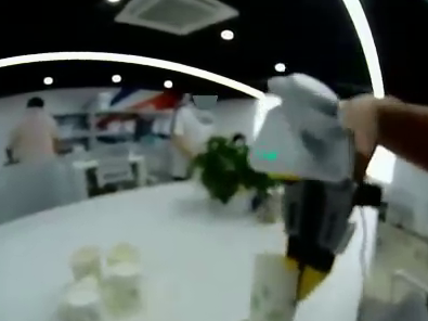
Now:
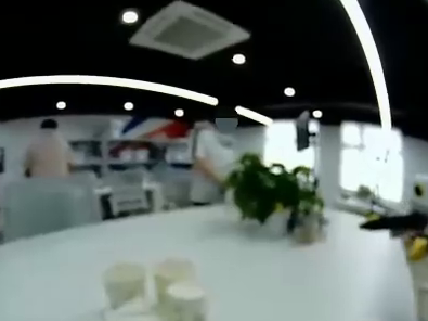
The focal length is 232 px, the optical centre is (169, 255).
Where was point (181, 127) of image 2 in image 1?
[170, 98]
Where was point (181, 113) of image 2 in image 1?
[170, 84]
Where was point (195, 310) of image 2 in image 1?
[131, 285]
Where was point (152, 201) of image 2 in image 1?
[137, 173]
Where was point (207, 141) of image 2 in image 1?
[186, 118]
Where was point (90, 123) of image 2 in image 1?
[78, 96]
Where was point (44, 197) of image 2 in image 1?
[29, 182]
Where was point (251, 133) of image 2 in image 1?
[241, 106]
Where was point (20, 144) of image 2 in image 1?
[7, 124]
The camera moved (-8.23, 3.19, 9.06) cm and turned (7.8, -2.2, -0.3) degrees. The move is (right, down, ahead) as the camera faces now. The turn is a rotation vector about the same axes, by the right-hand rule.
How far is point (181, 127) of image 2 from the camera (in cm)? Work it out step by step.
In image 1: (170, 98)
Lens distortion: too large to triangulate
Depth ≈ 570.1 cm
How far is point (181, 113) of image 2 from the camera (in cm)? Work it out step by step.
In image 1: (170, 84)
Lens distortion: too large to triangulate
Depth ≈ 556.0 cm
